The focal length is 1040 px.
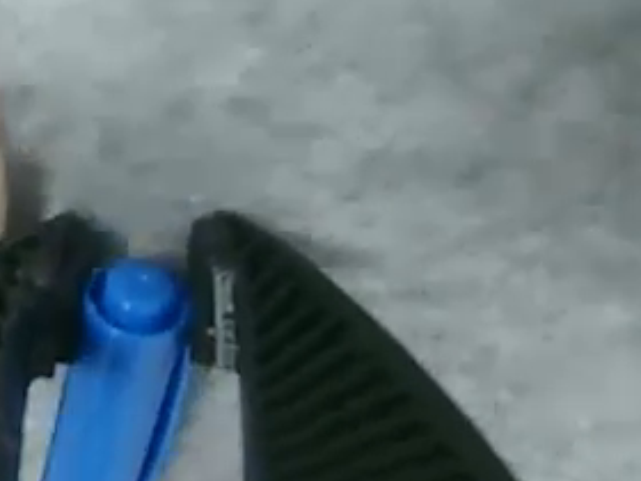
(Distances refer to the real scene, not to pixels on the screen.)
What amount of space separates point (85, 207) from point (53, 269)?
1.0 centimetres

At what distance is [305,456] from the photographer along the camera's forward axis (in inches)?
3.73

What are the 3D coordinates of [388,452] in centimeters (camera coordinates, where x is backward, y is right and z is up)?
(-9.5, 0.6, -1.8)

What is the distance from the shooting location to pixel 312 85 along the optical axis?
10.9cm

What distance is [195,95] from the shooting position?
10.9 centimetres

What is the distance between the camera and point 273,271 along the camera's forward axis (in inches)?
4.45

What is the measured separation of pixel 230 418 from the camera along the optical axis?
0.136 metres

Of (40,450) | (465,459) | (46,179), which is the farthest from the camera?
(40,450)

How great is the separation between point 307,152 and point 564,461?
2.27 inches

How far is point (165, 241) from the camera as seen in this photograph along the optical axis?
12.0 cm

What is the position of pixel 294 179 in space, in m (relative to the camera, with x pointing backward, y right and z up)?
(-0.116, -0.003, 0.007)

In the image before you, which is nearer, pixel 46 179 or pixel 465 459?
pixel 465 459

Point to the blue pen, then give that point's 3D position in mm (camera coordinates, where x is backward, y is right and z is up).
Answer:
[99,431], at (-122, -26, -22)

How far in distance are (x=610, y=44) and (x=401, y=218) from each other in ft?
0.095

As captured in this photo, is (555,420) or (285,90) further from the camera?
(555,420)

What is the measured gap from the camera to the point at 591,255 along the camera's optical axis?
124mm

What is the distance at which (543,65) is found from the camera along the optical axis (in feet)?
0.359
